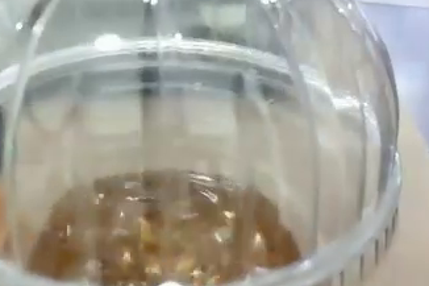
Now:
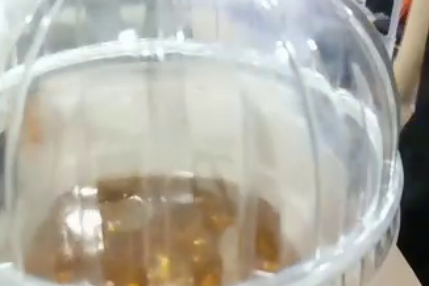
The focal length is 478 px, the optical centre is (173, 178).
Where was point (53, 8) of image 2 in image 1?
moved
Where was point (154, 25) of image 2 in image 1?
moved
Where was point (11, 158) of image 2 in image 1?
moved
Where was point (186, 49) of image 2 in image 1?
moved
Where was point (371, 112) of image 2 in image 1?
on the gripper
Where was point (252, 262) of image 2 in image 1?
moved
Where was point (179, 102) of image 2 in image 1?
moved
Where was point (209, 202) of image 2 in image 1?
moved
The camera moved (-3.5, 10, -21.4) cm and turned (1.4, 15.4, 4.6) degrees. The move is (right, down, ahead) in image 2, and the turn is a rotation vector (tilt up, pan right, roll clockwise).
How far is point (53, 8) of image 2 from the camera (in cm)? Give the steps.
Same point in image 1: it moved, so can't triangulate
Estimated depth ~ 7.5 cm
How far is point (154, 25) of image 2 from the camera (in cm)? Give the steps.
Same point in image 1: it moved, so can't triangulate
Estimated depth ~ 7.4 cm
